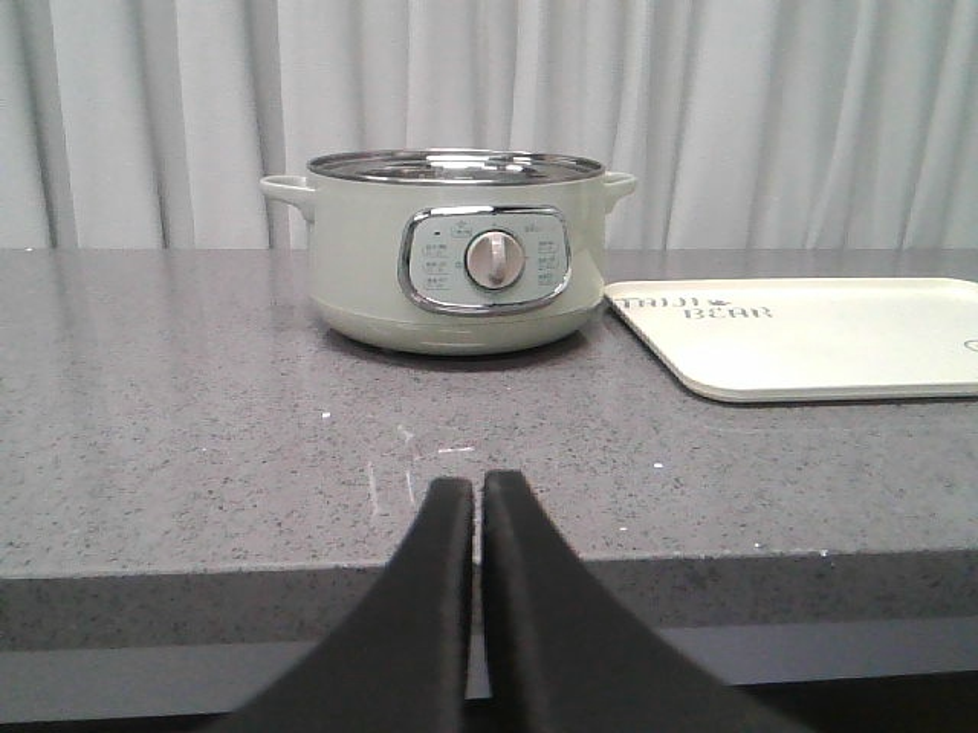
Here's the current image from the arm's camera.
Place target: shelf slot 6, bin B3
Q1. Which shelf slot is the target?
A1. The target is shelf slot 6.

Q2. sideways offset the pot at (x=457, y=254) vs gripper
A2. left by 3 mm

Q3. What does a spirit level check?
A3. Whether a surface is level

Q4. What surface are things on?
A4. They are on a speckled grey, stone-like countertop.

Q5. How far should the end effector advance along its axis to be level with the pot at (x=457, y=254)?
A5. 392 mm

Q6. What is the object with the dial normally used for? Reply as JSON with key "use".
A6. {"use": "cooking food"}

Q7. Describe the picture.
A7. A pale green electric cooking pot with a dial stands beside a flat cream board on a speckled surface, with a light curtain behind and dark gripper fingers in front.

